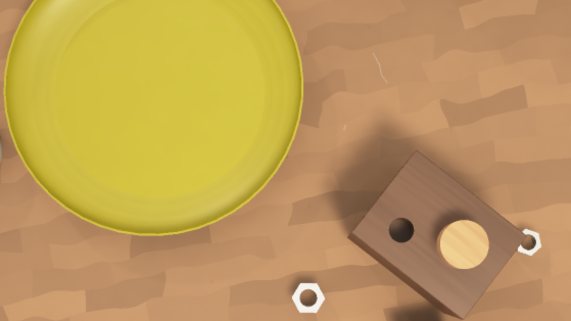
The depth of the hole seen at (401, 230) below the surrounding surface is 1.9 centimeters.
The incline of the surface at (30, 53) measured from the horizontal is 30 deg.
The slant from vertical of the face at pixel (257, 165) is 67 deg.
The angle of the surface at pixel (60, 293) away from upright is 90 deg.
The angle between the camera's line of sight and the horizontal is 81 deg.
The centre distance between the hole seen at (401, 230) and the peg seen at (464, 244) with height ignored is 3.6 centimeters.
